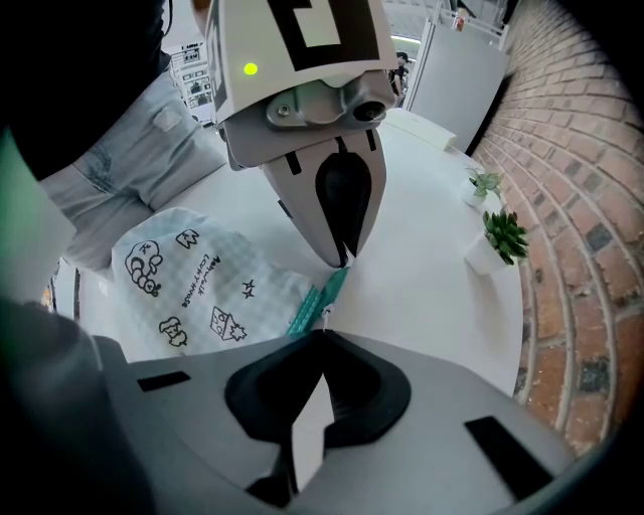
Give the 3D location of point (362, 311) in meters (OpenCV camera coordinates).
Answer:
(0.034, 0.048, 0.129)

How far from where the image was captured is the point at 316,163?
0.082 metres

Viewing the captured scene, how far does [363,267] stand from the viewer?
0.152 metres

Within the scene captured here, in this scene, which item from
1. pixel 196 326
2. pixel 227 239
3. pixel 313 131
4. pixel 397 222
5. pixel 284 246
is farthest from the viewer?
pixel 397 222

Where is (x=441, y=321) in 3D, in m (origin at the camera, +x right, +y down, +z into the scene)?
(0.121, 0.066, 0.127)

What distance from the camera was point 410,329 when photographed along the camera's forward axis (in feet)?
0.403

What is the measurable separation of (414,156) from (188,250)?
1.643ft

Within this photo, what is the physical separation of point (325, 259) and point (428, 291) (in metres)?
0.118

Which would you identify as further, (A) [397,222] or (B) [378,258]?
(A) [397,222]

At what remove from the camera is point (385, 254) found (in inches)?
6.36

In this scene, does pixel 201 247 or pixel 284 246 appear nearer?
pixel 201 247

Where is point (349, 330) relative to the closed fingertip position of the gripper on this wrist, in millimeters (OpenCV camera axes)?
(28, 9, 13)

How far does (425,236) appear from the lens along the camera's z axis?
0.181m

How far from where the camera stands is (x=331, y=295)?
0.120 meters

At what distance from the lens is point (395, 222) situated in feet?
0.619

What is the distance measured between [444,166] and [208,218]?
1.832 feet

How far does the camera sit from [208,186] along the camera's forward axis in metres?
0.211

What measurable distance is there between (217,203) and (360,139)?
20.8 cm

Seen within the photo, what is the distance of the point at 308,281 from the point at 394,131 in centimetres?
67.1

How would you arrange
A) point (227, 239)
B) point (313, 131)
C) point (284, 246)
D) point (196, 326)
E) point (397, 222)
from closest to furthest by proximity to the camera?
point (313, 131), point (196, 326), point (227, 239), point (284, 246), point (397, 222)

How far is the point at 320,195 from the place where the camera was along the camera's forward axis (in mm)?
94

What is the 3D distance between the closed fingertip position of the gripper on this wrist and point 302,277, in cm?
4.2

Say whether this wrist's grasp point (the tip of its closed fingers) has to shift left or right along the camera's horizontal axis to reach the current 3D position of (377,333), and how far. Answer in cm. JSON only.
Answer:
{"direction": "right", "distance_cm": 5.4}

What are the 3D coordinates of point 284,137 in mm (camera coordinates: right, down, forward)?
(-21, -62, 65)

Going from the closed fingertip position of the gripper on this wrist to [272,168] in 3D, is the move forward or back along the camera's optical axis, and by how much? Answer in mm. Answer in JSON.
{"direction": "back", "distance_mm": 35}

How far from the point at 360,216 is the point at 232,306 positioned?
11.9 centimetres

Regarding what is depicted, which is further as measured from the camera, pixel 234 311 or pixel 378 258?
pixel 378 258
